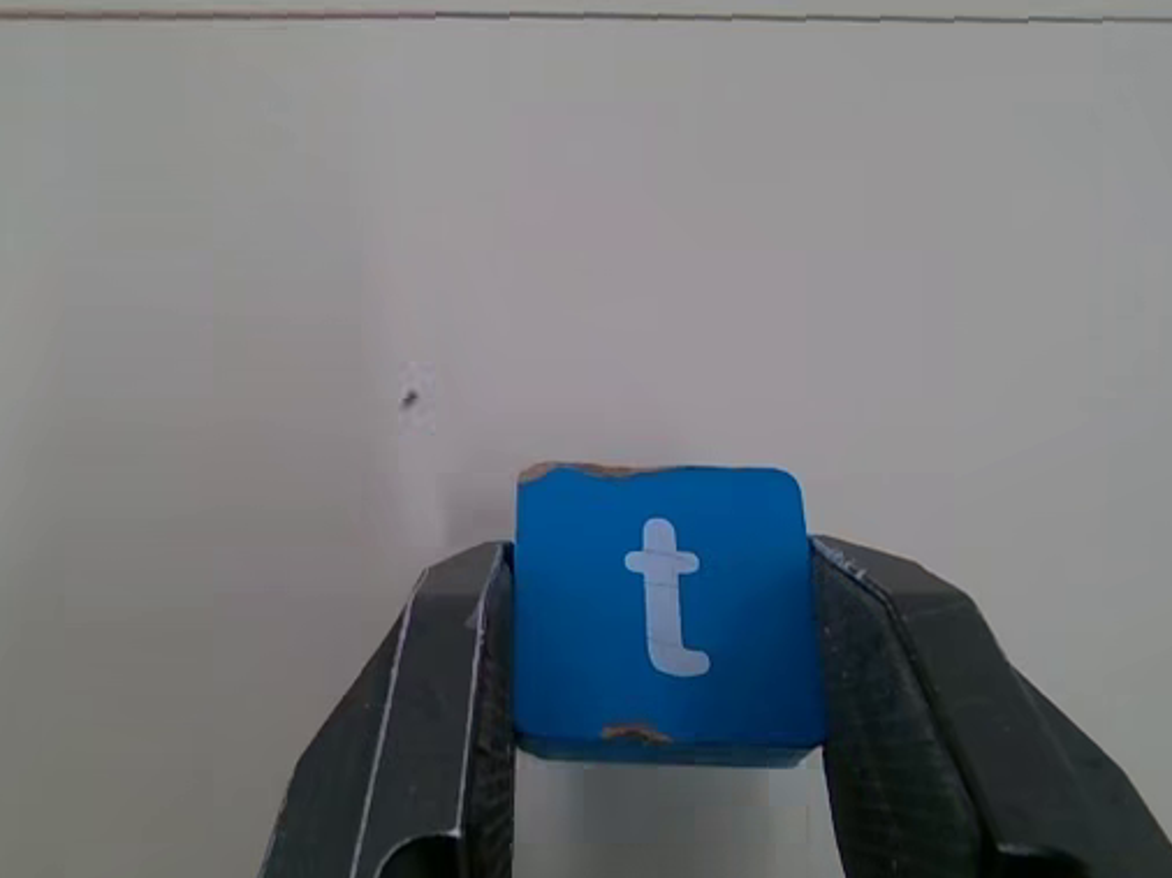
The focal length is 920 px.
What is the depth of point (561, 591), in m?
0.099
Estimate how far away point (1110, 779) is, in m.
0.061
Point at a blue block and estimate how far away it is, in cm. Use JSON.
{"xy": [665, 642], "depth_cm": 9.4}
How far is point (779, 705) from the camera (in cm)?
9.0
